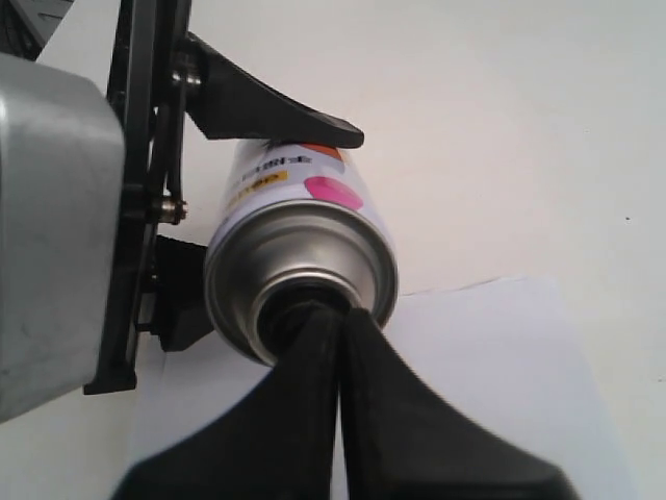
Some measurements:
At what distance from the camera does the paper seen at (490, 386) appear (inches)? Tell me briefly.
9.9 in or so.
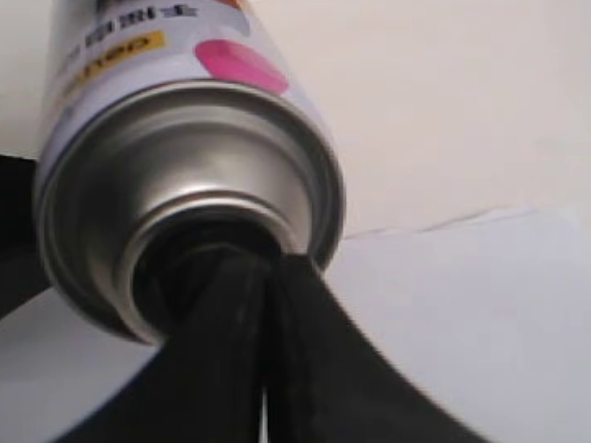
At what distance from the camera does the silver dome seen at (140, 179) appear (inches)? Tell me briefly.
5.3 in or so.
